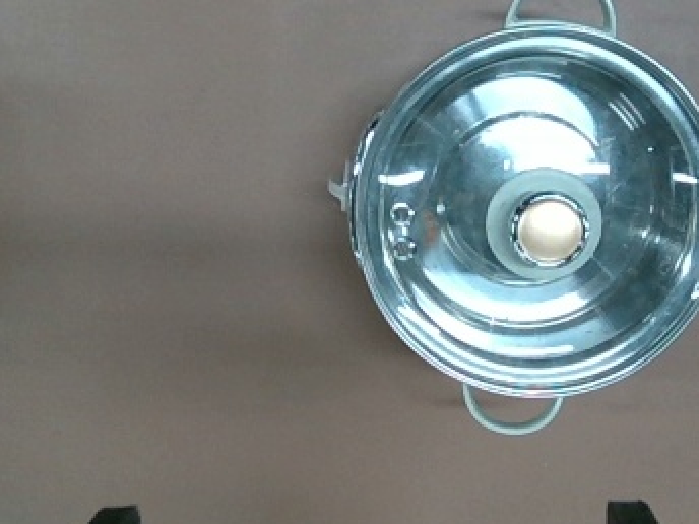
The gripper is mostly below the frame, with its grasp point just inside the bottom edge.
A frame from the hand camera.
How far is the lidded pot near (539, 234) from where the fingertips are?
30.6 cm.
